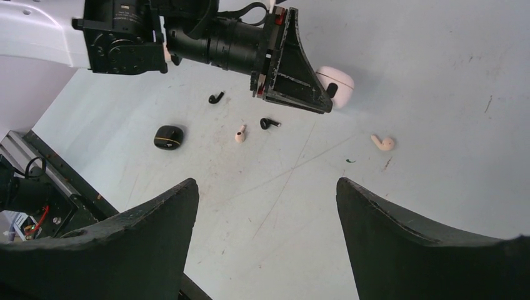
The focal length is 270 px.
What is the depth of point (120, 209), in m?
0.474
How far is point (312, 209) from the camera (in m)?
0.356
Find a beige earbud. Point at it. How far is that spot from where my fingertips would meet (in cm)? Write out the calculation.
Where the fingertips would meet: at (265, 182), depth ≈ 14.9 cm
Beige earbud: at (385, 145), depth ≈ 34.7 cm
Ahead = object depth - fingertip depth = 34.7 - 14.9 = 19.8 cm
Right of the fingertips ≈ 15.3 cm
Down from the fingertips ≈ -2.4 cm
Straight-line distance = √(ahead² + right² + down²) = √(19.8² + 15.3² + (-2.4)²) = 25.1 cm
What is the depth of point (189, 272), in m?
0.384
